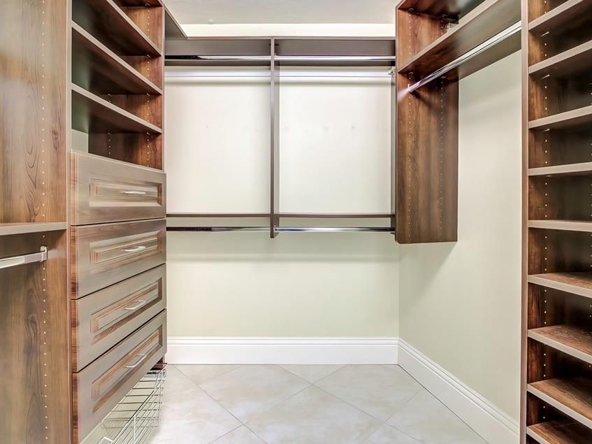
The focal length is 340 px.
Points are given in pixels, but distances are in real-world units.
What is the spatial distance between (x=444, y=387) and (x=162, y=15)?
2.50 meters

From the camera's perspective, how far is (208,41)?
7.08 ft

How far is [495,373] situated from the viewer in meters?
1.58

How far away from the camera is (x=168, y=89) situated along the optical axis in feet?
8.11

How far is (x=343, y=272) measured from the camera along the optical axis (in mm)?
2490

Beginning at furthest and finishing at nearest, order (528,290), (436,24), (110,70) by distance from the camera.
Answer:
(436,24)
(110,70)
(528,290)

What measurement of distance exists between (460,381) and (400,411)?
37 centimetres

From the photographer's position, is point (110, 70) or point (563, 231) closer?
point (563, 231)

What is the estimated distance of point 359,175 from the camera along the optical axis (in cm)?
243

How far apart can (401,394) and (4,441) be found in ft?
6.00

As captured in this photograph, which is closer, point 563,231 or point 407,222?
point 563,231

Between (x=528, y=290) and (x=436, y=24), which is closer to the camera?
(x=528, y=290)

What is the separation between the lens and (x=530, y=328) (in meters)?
1.04

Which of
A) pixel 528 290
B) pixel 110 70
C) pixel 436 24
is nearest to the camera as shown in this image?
pixel 528 290

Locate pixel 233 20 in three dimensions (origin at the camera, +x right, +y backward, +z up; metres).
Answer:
(-0.42, -2.38, 1.38)

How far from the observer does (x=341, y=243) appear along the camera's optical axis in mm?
2484

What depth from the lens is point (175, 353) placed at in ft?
8.30

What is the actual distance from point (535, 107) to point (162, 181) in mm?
1548

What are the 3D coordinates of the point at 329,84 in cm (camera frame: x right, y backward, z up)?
(24, -241, 96)

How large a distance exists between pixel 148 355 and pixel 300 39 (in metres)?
1.89

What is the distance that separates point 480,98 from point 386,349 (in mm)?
1748

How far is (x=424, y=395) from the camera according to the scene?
2.01m

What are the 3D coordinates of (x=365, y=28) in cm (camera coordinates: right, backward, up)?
(49, -239, 136)
